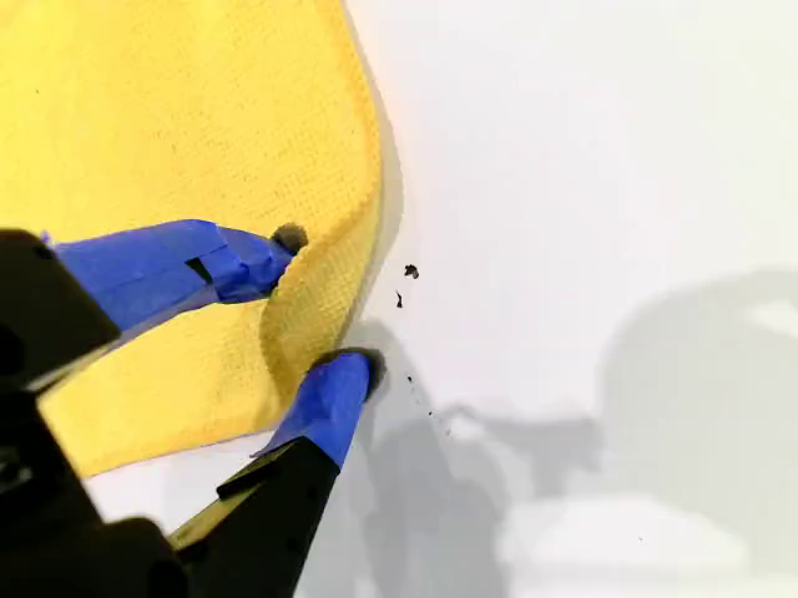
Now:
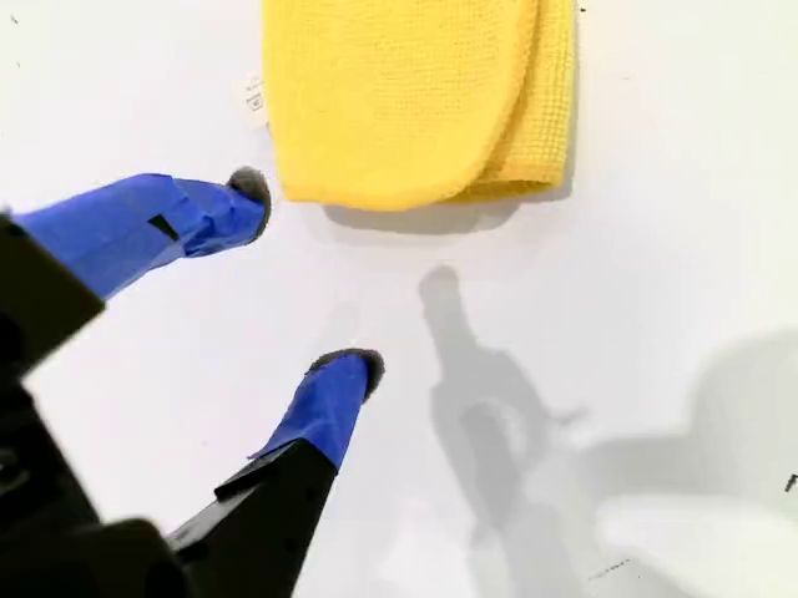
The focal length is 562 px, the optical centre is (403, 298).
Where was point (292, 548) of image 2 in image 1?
on the gripper
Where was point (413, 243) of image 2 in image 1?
out of view
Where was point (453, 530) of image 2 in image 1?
out of view
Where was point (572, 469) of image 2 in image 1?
out of view
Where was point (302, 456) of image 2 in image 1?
on the gripper
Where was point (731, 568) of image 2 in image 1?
out of view
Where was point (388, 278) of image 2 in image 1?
out of view
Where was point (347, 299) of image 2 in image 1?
out of view
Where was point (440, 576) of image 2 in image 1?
out of view
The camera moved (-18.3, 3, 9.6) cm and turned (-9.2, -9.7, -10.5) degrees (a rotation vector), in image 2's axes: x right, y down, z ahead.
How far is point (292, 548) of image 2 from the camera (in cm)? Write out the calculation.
Same point in image 1: it moves with the camera, so can't triangulate
Depth by eye ≈ 8.6 cm
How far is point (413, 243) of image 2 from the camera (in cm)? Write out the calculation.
Same point in image 1: out of view, so can't triangulate
Depth by eye ≈ 18.0 cm
